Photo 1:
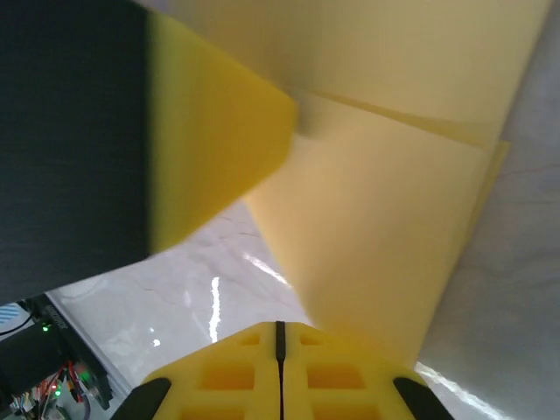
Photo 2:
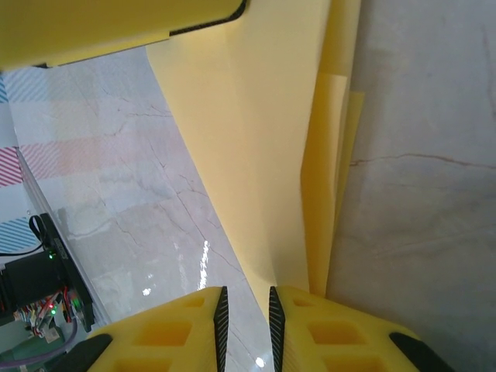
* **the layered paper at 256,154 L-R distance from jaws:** Right: 0.002 m.
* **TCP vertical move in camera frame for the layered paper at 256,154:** Up.
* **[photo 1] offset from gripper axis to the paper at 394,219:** Right: 0.026 m, then up: 0.036 m.
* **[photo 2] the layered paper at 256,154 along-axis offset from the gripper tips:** 0.016 m.
